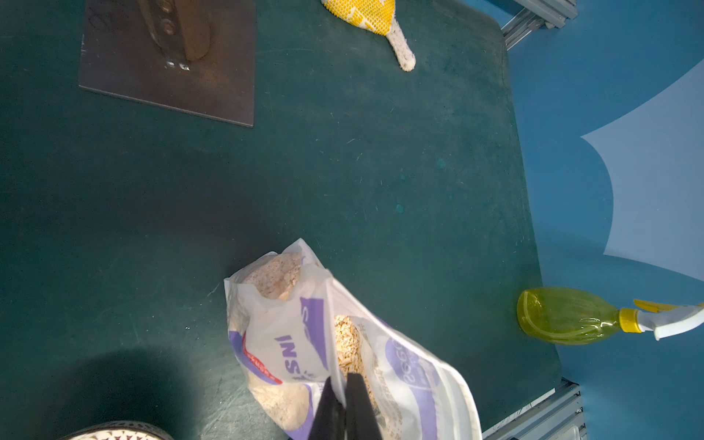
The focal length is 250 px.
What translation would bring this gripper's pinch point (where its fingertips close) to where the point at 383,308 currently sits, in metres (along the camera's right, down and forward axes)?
(0.047, 0.036, 0.225)

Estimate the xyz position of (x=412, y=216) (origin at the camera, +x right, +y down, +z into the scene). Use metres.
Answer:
(0.093, -0.027, 0.355)

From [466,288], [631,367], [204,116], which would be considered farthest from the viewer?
[631,367]

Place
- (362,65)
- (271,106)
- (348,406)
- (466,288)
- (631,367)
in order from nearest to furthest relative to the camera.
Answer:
(348,406), (271,106), (362,65), (466,288), (631,367)

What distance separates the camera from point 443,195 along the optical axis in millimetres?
387

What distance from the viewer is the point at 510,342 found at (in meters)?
0.428

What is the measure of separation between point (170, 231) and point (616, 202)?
2.104 ft

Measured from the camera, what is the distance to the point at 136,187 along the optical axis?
0.220 m

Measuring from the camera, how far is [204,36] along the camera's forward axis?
0.235 meters

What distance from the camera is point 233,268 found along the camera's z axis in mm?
247

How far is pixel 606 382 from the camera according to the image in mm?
447

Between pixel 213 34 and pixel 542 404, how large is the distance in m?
0.730

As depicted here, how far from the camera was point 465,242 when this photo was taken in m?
0.399

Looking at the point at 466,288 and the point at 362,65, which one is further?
the point at 466,288

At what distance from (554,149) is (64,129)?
688 millimetres

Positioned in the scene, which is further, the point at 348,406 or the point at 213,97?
the point at 213,97

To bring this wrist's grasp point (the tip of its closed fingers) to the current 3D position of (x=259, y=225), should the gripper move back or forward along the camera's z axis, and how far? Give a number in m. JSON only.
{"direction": "forward", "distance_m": 0.167}

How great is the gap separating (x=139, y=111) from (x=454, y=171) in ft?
1.341

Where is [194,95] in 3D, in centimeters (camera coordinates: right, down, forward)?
(-15.2, -13.2, 24.5)

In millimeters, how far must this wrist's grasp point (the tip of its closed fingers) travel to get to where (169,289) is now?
206

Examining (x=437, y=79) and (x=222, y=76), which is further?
(x=437, y=79)

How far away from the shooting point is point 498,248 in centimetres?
43.7

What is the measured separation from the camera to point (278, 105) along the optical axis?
0.283 meters

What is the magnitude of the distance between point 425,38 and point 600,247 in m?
0.452

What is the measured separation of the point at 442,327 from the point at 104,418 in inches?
14.70

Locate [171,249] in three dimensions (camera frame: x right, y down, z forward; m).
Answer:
(-0.162, 0.011, 0.226)

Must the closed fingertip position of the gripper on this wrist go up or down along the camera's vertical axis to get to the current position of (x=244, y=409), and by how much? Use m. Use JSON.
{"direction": "down", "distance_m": 0.107}
